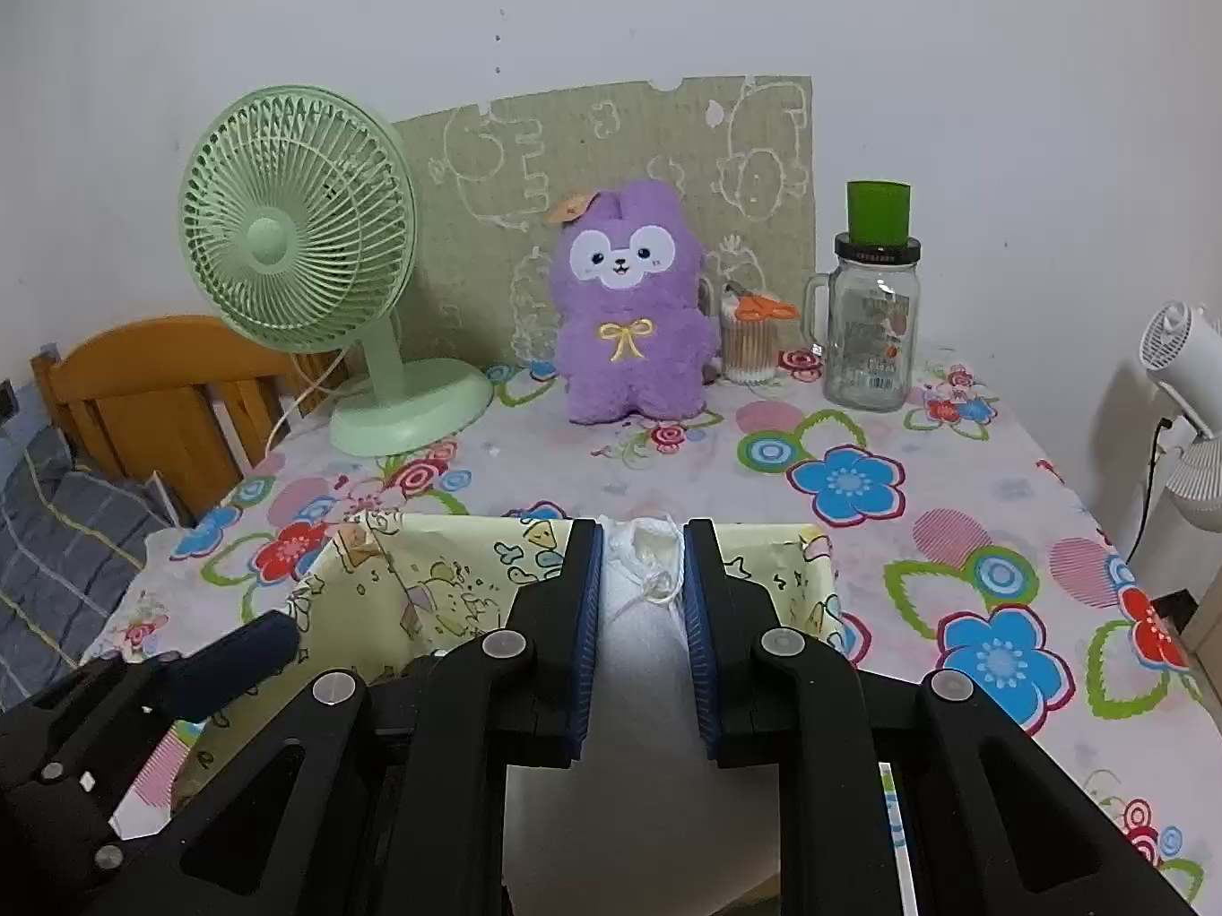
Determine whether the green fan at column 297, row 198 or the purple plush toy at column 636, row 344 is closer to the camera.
the green fan
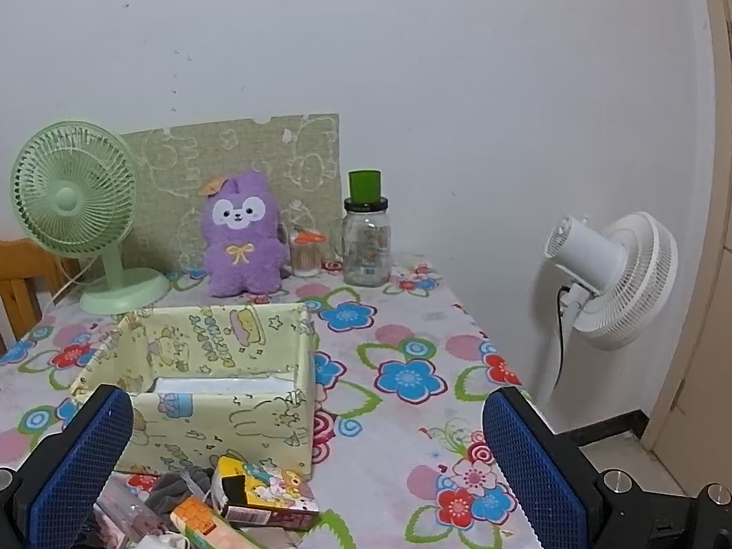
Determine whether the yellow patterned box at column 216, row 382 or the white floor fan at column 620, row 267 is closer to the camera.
the yellow patterned box
